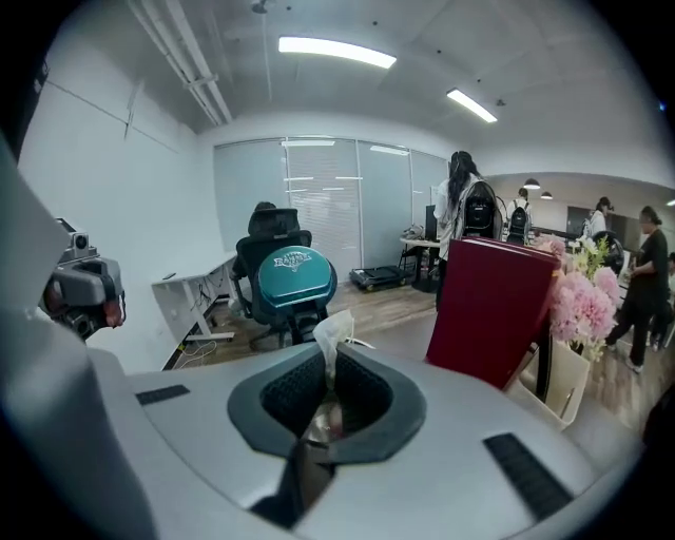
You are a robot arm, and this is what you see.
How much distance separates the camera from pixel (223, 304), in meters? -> 2.088 meters
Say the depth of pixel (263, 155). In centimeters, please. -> 192.7 centimeters
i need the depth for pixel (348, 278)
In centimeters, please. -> 273.4 centimeters
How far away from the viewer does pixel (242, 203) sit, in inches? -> 79.7 inches
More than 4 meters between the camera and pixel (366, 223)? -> no
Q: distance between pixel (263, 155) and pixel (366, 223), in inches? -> 75.2 inches
